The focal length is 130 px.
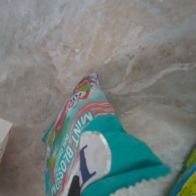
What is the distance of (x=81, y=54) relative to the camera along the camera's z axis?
0.20 metres

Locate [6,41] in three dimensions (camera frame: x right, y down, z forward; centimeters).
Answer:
(-20.5, -11.7, 27.4)

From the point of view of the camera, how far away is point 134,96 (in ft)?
0.56

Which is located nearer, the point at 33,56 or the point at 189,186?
the point at 189,186

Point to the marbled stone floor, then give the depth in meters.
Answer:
(103, 44), 0.191 meters

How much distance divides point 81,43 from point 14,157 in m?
0.24

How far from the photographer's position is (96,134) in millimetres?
82

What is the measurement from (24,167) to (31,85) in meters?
0.15

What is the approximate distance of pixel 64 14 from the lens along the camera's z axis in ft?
0.73

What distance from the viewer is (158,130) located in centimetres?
15.5

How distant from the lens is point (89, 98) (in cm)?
11.8

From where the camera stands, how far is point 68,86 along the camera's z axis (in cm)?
20.5

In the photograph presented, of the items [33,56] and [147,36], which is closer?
[147,36]

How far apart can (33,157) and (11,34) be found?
247 millimetres

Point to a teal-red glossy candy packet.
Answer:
[83,136]

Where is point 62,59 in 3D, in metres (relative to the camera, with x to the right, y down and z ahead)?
(-0.060, -0.058, 0.214)

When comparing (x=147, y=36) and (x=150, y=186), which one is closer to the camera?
(x=150, y=186)

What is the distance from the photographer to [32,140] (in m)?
0.22

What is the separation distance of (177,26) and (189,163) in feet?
0.44
